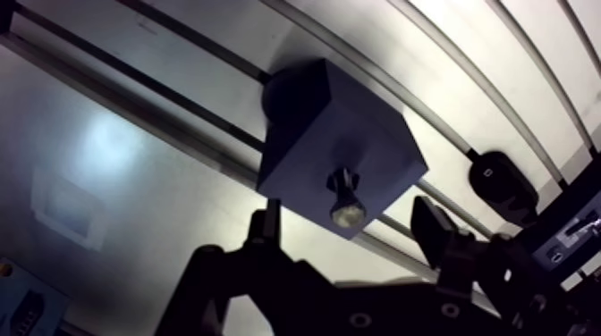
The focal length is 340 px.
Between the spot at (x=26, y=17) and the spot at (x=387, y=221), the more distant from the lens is the spot at (x=387, y=221).
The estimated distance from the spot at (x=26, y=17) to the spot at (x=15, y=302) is 398 mm.
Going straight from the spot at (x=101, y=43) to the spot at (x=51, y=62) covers 57 mm.
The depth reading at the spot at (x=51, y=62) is 226 mm.
